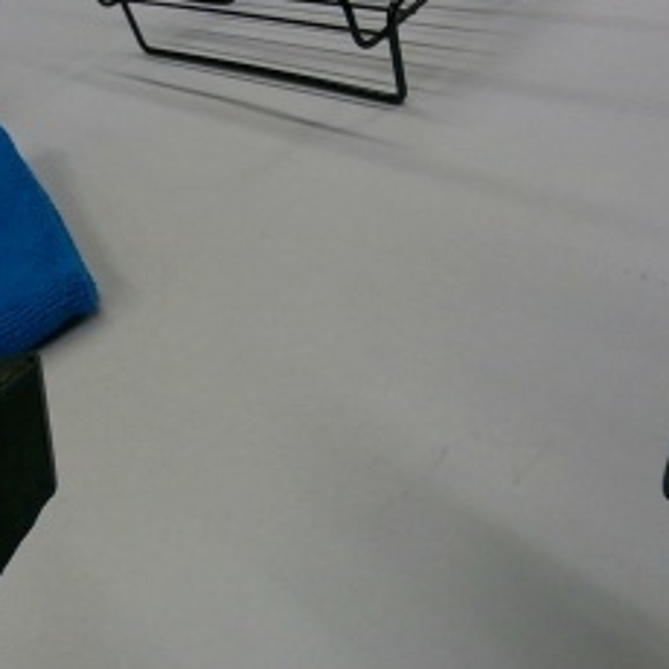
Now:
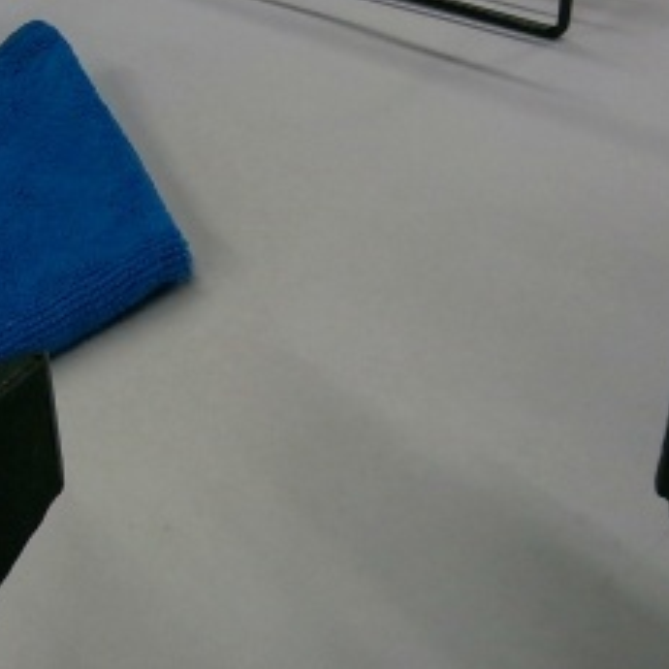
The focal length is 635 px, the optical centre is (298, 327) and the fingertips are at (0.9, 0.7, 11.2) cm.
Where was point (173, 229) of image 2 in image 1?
[81, 271]
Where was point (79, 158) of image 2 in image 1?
[11, 222]
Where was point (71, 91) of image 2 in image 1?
[8, 170]
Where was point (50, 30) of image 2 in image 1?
out of view
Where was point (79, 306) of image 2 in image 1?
[1, 336]
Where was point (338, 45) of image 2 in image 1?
[229, 119]
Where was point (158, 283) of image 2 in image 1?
[68, 315]
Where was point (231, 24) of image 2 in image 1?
[146, 109]
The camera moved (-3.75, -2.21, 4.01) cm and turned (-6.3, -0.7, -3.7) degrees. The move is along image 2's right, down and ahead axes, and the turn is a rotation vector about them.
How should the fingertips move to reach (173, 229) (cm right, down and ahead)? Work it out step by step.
Same point in image 1: (81, 271)
Lens distortion: small
Corrected for the turn = (81, 271) rotated by (6.3, 0.7, 3.7) degrees = (92, 186)
Disparity in x = 92 - 173 = -81 px
Pixels from centre = 92 - 298 = -206 px
Depth = (focal length * move right - pixels from centre * move ahead) / disparity = (635 * (-3.75) - (-206) * 4.01) / (-81) = (-2381.25 - (-826.06)) / (-81) = -1555.19 / (-81) = 19.2 cm
Right of the camera = (x - centre x) * depth / focal length = (173 - 298) * 19.2 / 635 = -3.8 cm
Down from the camera = (y - centre y) * depth / focal length = (229 - 327) * 19.2 / 635 = -3.0 cm
Offset = (right, down, depth) - fingertips = (-3.8, -3.0, 19.2) - (0.9, 0.7, 11.2) = (-4.7, -3.7, 8.0) cm
Would the fingertips close on that exact spot? no
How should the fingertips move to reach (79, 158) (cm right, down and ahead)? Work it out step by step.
Same point in image 1: (11, 222)
Lens distortion: small
Corrected for the turn = (11, 222) rotated by (6.3, 0.7, 3.7) degrees = (23, 131)
Disparity in x = 23 - 79 = -56 px
Pixels from centre = 23 - 298 = -275 px
Depth = (focal length * move right - pixels from centre * move ahead) / disparity = (635 * (-3.75) - (-275) * 4.01) / (-56) = (-2381.25 - (-1102.75)) / (-56) = -1278.5 / (-56) = 22.8 cm
Right of the camera = (x - centre x) * depth / focal length = (79 - 298) * 22.8 / 635 = -7.9 cm
Down from the camera = (y - centre y) * depth / focal length = (158 - 327) * 22.8 / 635 = -6.1 cm
Offset = (right, down, depth) - fingertips = (-7.9, -6.1, 22.8) - (0.9, 0.7, 11.2) = (-8.8, -6.8, 11.6) cm
Would the fingertips close on that exact spot? no
